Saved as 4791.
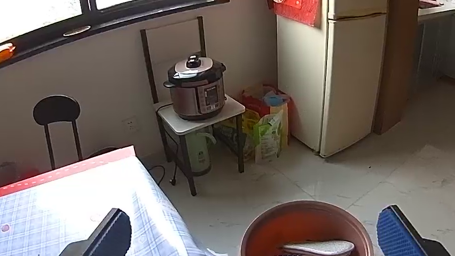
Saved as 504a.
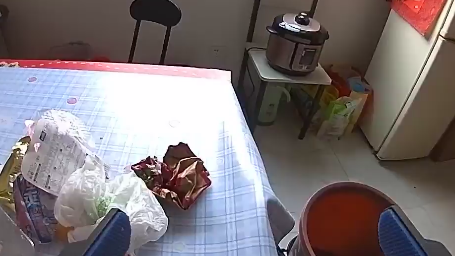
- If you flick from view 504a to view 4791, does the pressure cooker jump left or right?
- left
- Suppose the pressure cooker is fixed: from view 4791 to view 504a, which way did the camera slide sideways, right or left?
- left
